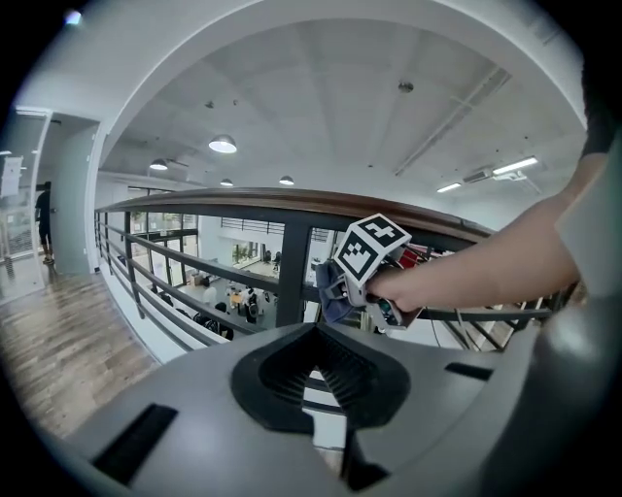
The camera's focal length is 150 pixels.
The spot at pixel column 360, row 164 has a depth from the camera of 5.37 m.
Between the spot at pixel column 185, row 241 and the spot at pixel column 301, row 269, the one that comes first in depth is the spot at pixel column 301, row 269.
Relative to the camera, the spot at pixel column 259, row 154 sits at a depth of 4.97 m.
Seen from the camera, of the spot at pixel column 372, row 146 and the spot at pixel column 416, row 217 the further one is the spot at pixel column 372, row 146.
